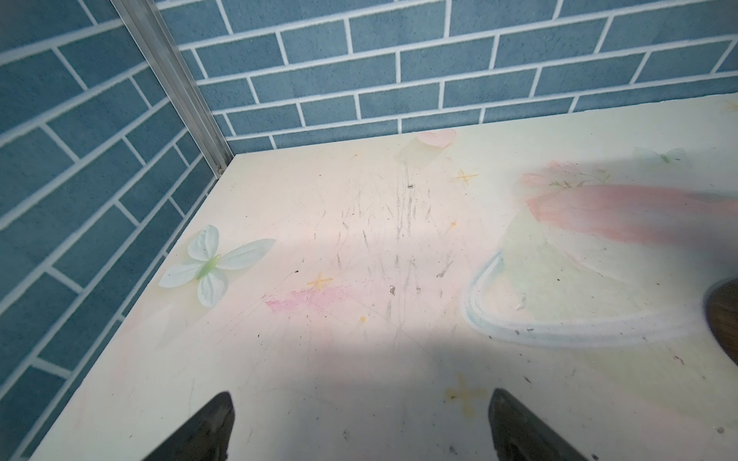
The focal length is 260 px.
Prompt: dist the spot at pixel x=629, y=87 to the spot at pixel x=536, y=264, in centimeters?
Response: 34.9 centimeters.

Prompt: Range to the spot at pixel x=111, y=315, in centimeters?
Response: 29.1 centimeters.

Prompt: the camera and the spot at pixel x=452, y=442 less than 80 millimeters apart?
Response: Nope.

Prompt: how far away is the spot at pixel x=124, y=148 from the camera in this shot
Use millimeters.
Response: 313 millimeters.

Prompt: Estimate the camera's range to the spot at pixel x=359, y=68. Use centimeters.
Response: 36.7 centimeters.

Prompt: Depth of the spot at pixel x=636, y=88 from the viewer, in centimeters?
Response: 35.7 centimeters.

